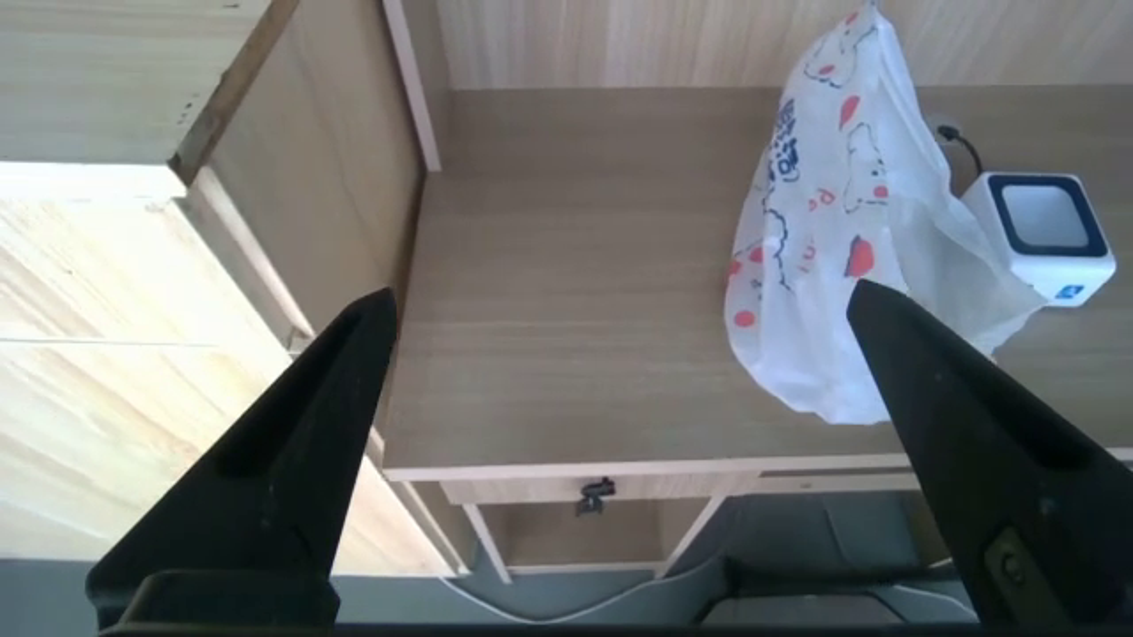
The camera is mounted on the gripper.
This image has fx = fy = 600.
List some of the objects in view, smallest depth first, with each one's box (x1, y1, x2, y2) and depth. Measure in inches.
- wooden cabinet: [0, 0, 473, 575]; 11.1 in
- white plastic bag: [726, 4, 1043, 425]; 17.1 in
- wooden cabinet: [382, 0, 1133, 577]; 19.5 in
- white cube device: [961, 172, 1115, 306]; 20.4 in

